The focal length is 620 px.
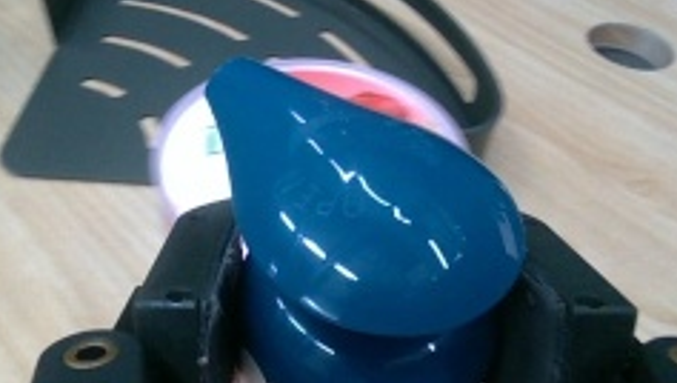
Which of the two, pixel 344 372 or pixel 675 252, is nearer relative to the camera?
pixel 344 372

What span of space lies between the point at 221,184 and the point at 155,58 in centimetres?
18.3

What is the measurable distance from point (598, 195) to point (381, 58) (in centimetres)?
13.5

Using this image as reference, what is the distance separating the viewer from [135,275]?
0.237 meters

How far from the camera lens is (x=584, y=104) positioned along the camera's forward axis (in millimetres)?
341

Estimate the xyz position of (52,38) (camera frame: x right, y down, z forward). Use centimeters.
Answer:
(-15.6, -8.3, 33.1)

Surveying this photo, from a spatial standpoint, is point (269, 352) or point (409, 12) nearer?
point (269, 352)

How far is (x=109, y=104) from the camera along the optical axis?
30.5 centimetres

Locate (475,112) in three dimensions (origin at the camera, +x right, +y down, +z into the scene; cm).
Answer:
(6.3, -3.6, 29.7)

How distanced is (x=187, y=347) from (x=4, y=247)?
0.674 feet

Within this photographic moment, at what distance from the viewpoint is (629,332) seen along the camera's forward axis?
0.245ft

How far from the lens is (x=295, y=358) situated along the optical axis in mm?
78

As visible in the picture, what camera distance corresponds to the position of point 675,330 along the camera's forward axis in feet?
0.802

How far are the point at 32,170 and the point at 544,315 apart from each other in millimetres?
253

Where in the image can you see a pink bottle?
[375,241]

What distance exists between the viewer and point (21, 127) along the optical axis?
0.288 metres

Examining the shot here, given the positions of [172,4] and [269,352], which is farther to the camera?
[172,4]

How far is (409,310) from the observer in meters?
0.071
